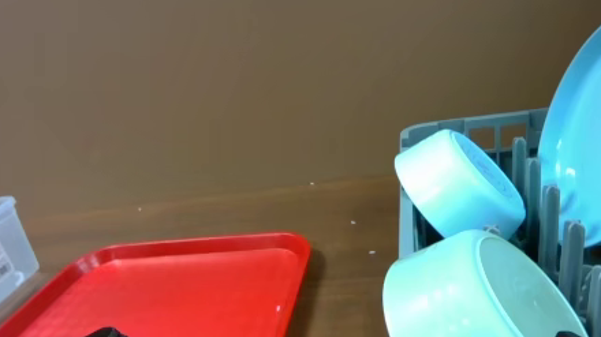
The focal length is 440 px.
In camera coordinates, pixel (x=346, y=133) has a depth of 61.7 centimetres.
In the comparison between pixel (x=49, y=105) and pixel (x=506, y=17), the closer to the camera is pixel (x=506, y=17).
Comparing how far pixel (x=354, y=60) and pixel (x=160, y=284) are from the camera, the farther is pixel (x=354, y=60).
